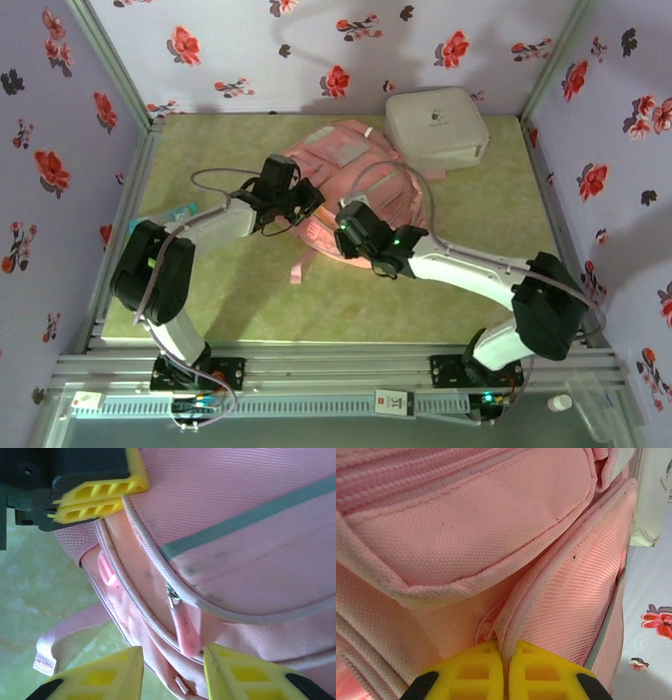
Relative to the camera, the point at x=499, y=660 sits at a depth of 71 mm.
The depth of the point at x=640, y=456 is 250 mm.
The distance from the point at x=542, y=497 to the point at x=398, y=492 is 61 mm.
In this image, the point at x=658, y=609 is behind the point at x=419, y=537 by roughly 515 mm.
